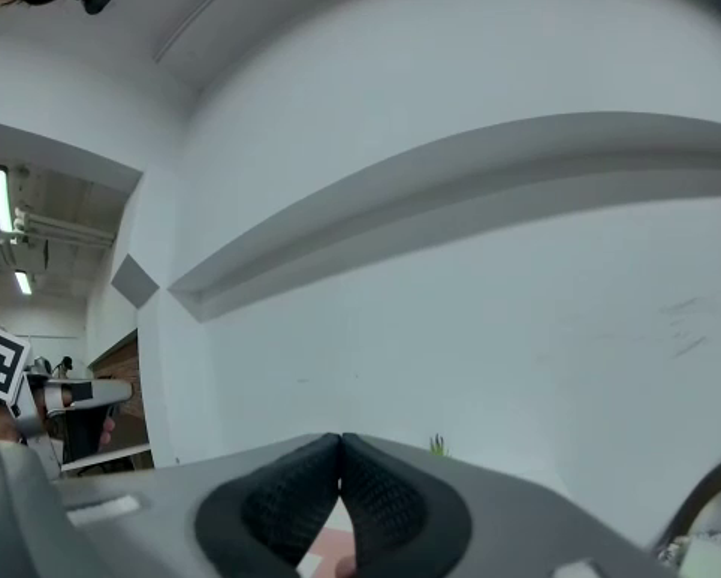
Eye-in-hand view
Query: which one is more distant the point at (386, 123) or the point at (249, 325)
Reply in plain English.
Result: The point at (249, 325) is deeper.
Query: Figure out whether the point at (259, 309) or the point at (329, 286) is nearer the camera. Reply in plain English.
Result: The point at (329, 286).
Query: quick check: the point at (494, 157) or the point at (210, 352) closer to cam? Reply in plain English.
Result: The nearer one is the point at (494, 157).
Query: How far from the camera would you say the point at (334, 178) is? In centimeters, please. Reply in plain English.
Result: It's roughly 50.9 centimetres from the lens.
